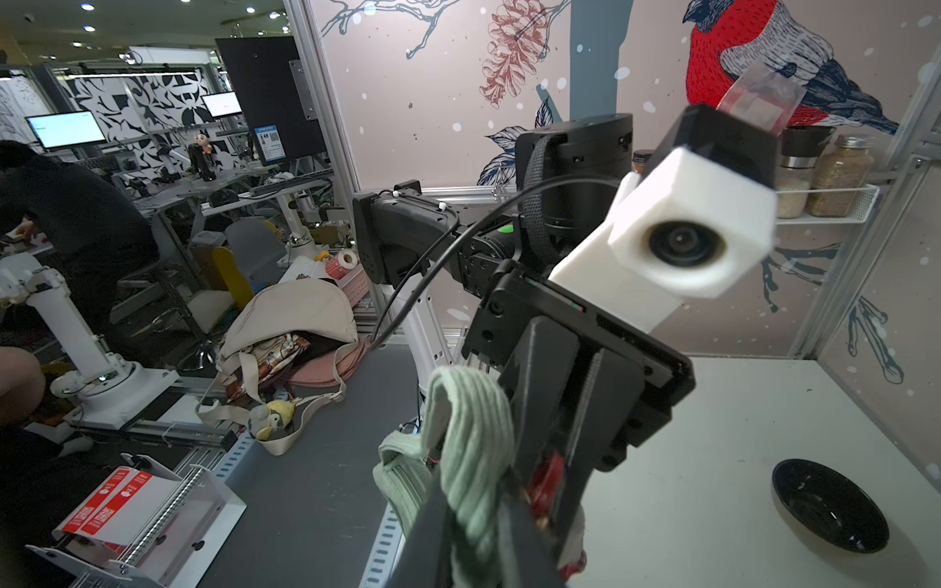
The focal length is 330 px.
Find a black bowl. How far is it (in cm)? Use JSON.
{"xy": [825, 501], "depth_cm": 47.6}
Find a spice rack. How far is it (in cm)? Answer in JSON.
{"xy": [805, 219], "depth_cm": 55.0}
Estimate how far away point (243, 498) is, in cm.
59.5
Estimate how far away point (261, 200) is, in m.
0.851
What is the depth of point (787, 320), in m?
0.754
